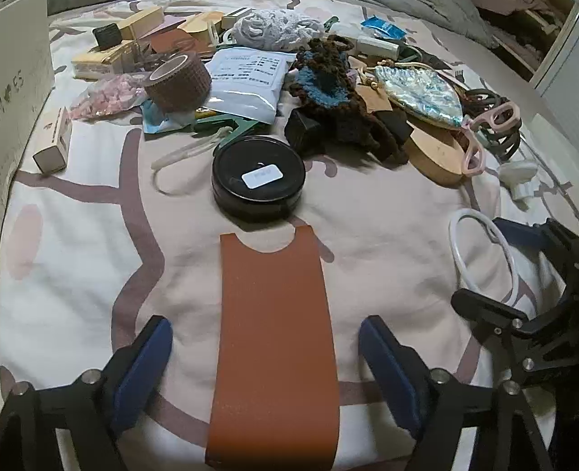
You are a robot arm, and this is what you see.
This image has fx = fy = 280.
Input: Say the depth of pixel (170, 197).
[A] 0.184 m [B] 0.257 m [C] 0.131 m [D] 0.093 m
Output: C
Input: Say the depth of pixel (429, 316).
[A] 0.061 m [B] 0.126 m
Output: B
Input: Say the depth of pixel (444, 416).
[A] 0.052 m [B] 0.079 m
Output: A
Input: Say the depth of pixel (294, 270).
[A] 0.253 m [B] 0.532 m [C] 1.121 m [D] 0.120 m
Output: D
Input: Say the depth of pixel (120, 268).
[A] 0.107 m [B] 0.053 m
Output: A
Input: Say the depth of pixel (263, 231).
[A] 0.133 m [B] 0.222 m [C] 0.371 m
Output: A
